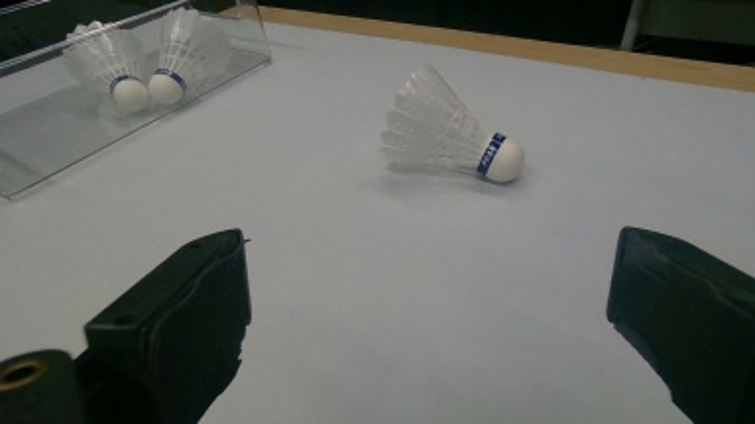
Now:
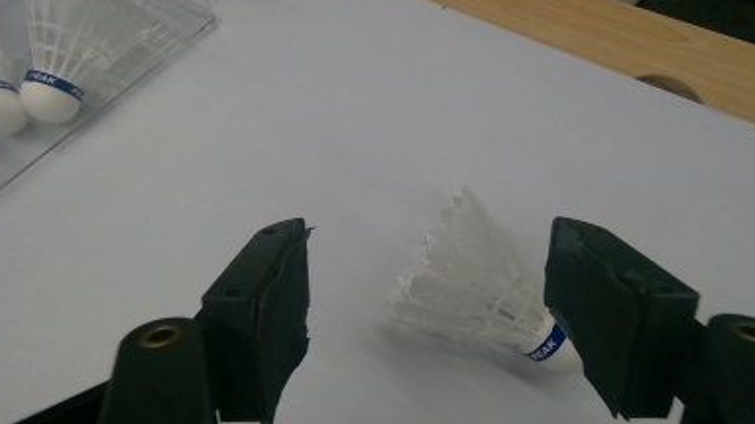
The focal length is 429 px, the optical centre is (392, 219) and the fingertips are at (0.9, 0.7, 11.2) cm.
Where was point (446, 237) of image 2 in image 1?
[410, 91]
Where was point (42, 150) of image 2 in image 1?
[151, 119]
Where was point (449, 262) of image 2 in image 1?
[412, 104]
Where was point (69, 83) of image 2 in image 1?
[180, 78]
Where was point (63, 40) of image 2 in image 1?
[181, 52]
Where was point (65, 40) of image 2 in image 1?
[182, 52]
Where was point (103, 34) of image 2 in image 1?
[202, 55]
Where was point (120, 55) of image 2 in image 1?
[208, 72]
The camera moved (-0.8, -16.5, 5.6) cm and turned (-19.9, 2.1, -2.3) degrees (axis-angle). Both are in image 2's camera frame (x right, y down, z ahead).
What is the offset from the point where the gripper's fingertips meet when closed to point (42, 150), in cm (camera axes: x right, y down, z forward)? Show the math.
In image 1: (151, 119)
Lens distortion: small
With the camera's turn undone = (151, 119) rotated by (19.9, -2.1, 2.3) degrees = (95, -78)
Parallax in y = -78 - 150 = -228 px
Pixels from centre = -78 - 219 = -297 px
Depth = (focal length · move down - pixels from centre · move ahead) / parallax = (429 · (-16.5) - (-297) · 5.6) / (-228) = (-7078.5 - (-1663.2)) / (-228) = -5415.3 / (-228) = 23.8 cm
Right of the camera ≈ -19.7 cm
Down from the camera ≈ -3.9 cm
Offset = (right, down, depth) - fingertips = (-19.7, -3.9, 23.8) - (0.9, 0.7, 11.2) = (-20.6, -4.6, 12.6) cm
Between the fingers? no
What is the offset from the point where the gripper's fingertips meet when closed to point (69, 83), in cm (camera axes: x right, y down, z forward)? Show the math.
In image 1: (180, 78)
Lens distortion: small
With the camera's turn undone = (180, 78) rotated by (19.9, -2.1, 2.3) degrees = (122, -135)
Parallax in y = -135 - 83 = -218 px
Pixels from centre = -135 - 219 = -354 px
Depth = (focal length · move down - pixels from centre · move ahead) / parallax = (429 · (-16.5) - (-354) · 5.6) / (-218) = (-7078.5 - (-1982.4)) / (-218) = -5096.1 / (-218) = 23.4 cm
Right of the camera ≈ -17.8 cm
Down from the camera ≈ -7.5 cm
Offset = (right, down, depth) - fingertips = (-17.8, -7.5, 23.4) - (0.9, 0.7, 11.2) = (-18.7, -8.2, 12.2) cm
Between the fingers? no
